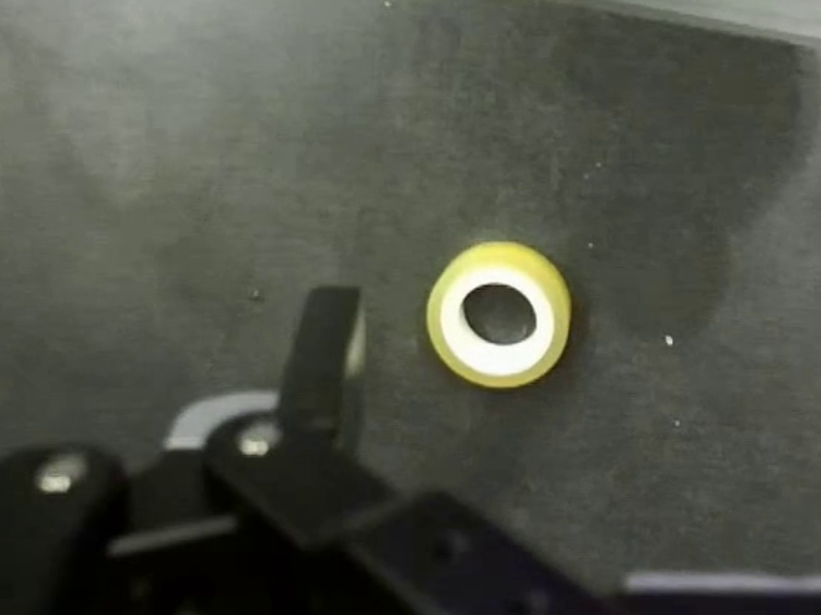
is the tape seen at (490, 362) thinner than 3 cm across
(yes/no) no
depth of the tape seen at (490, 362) 13.9 in
